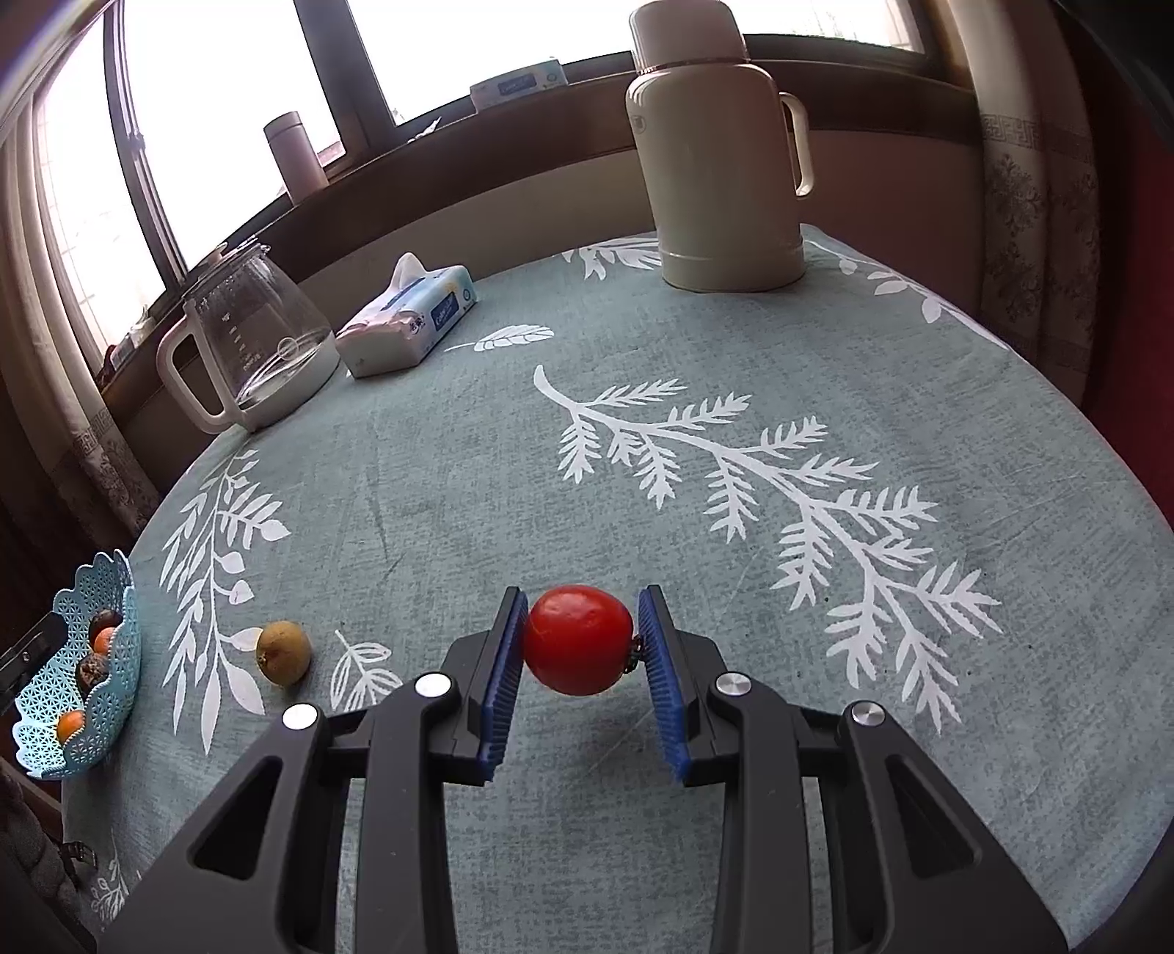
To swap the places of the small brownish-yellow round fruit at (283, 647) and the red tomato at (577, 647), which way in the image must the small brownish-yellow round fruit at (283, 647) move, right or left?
right
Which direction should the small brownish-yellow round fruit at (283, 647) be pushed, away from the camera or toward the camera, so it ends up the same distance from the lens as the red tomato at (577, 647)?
toward the camera
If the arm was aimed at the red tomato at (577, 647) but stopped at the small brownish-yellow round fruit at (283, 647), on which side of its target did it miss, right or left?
left
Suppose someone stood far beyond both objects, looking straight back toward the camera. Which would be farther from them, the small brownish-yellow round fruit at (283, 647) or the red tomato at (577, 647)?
the red tomato
